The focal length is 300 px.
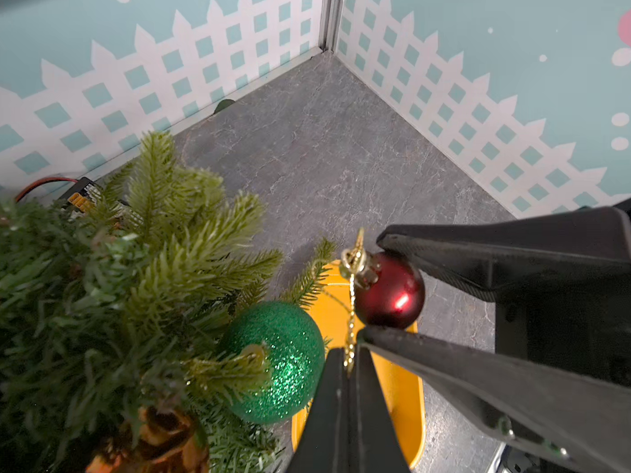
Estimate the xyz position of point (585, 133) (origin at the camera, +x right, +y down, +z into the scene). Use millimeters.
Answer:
(439, -157, 440)

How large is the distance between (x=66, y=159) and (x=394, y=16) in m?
0.622

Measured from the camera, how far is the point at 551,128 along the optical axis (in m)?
0.474

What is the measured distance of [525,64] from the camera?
45.1cm

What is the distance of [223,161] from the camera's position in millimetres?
557

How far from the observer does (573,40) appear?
15.25 inches

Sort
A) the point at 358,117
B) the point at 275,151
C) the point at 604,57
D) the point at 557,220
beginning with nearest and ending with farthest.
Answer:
the point at 557,220, the point at 604,57, the point at 275,151, the point at 358,117

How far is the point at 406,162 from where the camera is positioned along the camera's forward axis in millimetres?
604

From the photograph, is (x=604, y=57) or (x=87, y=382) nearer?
(x=87, y=382)

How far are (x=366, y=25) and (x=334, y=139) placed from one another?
258 mm

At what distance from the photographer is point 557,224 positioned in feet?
0.285

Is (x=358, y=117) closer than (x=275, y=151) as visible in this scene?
No

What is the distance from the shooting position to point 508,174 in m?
0.585

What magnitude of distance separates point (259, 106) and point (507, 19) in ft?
1.500

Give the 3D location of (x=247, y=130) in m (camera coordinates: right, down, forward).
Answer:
(-0.126, -0.191, 0.589)

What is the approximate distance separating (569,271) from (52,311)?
0.166 metres

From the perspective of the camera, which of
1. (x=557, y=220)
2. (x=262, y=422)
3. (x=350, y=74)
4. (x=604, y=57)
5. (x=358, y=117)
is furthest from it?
(x=350, y=74)

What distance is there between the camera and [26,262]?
0.110 m

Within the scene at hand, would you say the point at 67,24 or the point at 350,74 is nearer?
the point at 67,24

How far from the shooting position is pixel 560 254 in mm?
83

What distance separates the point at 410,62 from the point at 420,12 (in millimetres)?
91

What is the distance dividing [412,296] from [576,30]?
519 mm

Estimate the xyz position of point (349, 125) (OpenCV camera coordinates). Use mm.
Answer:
(75, -219, 624)
